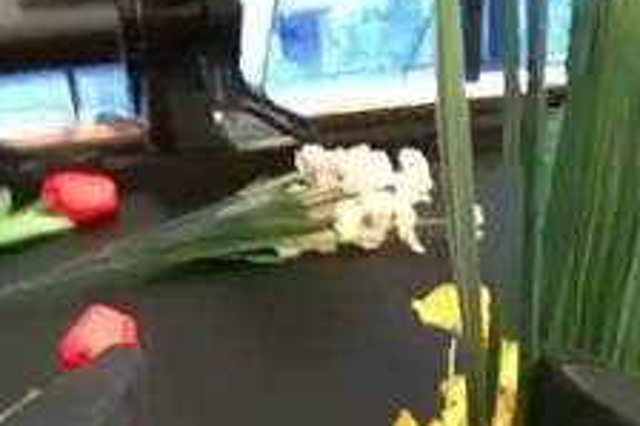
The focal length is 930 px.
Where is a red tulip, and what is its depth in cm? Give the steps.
Position in the image: (75, 190)
Edges: (44, 197), (118, 197)
Size in the image = 118 - 44 = 74 px
Physical size ≈ 5.1 cm
Depth = focal length * physical size / size in the image = 930 * 5.1 / 74 = 64.1 cm
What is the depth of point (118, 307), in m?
0.530
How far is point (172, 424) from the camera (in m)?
0.424
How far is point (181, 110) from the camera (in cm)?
68.5
